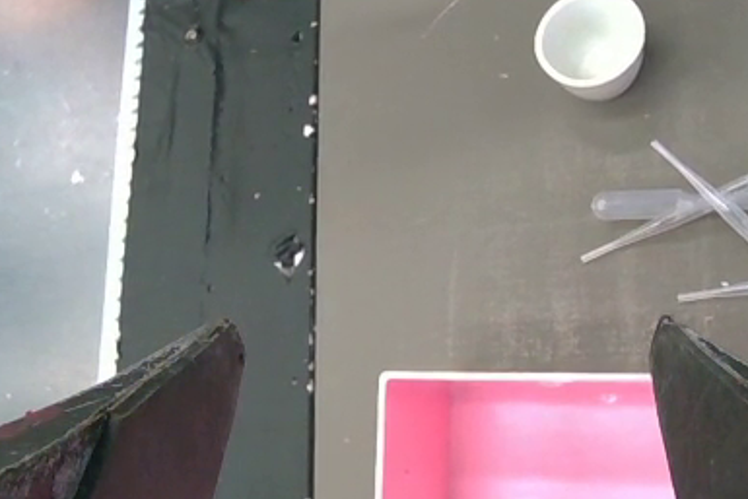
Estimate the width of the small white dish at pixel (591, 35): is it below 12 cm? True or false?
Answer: true
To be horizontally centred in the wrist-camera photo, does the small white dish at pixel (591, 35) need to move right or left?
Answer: left
